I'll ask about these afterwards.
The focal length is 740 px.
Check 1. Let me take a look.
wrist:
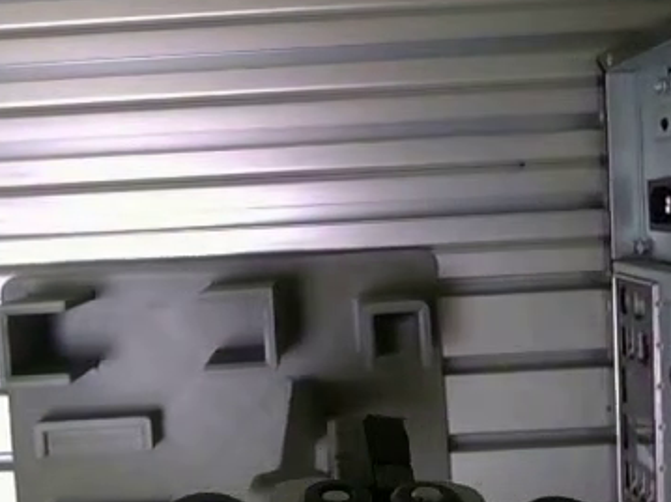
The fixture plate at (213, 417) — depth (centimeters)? 36.7 cm
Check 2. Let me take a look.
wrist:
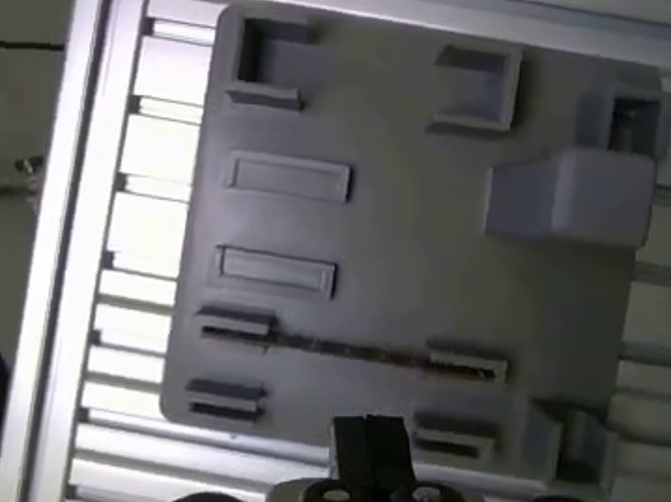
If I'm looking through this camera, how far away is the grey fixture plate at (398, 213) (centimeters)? 35.8 cm
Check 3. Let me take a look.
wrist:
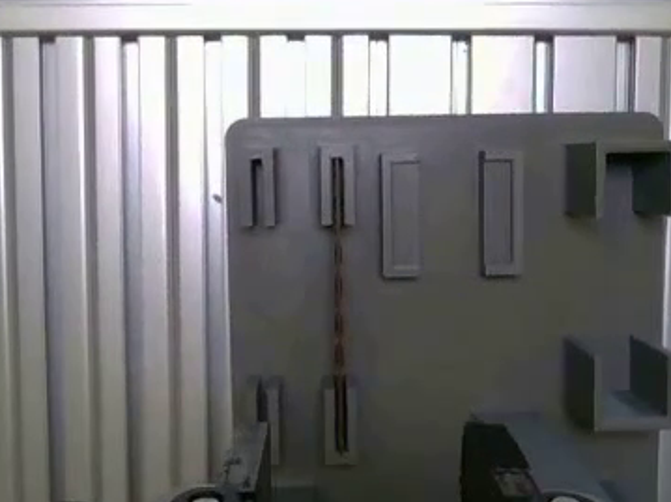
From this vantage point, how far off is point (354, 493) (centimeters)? 36.8 cm
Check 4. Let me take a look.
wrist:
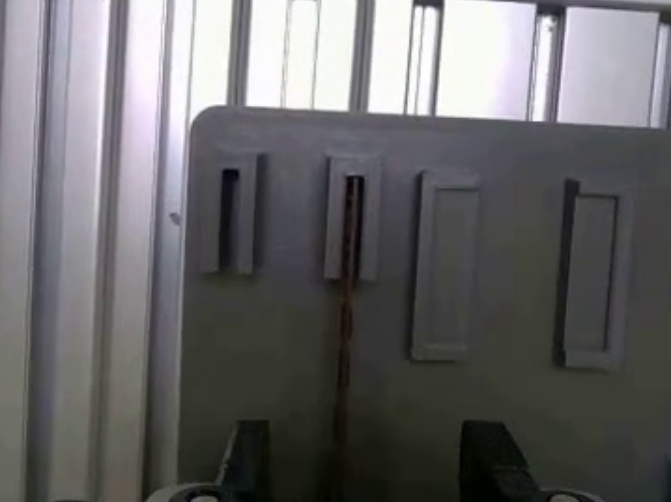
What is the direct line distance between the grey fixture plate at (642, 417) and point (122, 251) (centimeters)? 17.7 cm
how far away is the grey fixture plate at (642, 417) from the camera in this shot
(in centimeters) 24.4 cm
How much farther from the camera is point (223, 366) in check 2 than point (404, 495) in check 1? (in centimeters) 24.1 cm
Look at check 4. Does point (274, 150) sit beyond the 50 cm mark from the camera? No
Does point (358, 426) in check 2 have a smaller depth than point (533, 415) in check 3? Yes
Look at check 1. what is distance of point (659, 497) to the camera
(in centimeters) 32.3 cm
